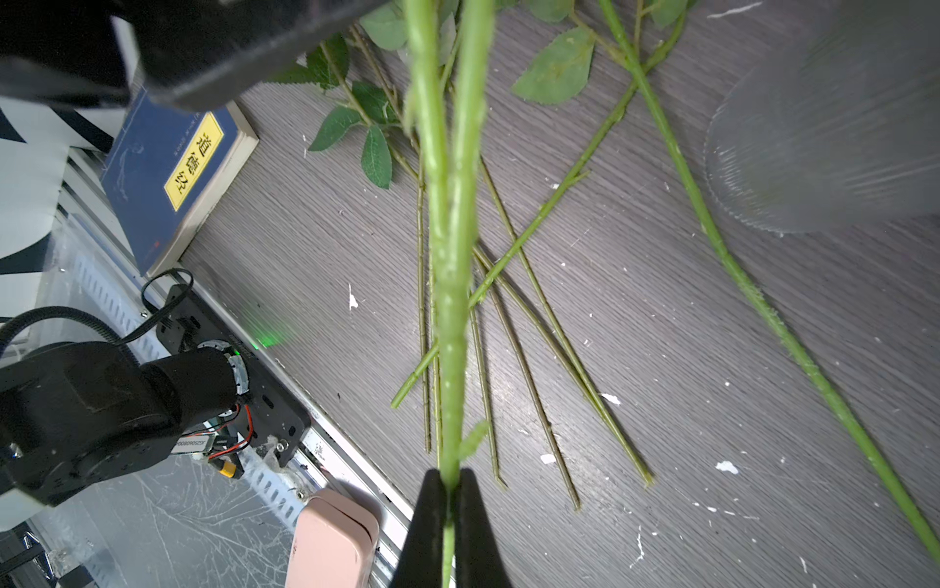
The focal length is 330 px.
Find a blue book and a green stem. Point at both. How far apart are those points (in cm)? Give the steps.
Blue book: pixel (177, 156), depth ~ 30.4 cm
Green stem: pixel (494, 460), depth ~ 25.1 cm
Gap in the image plane ~ 37.2 cm
Depth gap = 30.4 - 25.1 = 5.3 cm
Distance = sqrt(gap in the image plane**2 + depth gap**2) = sqrt(37.2**2 + 5.3**2) = 37.6 cm
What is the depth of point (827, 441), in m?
0.184
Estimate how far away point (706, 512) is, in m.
0.209
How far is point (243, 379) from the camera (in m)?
0.311
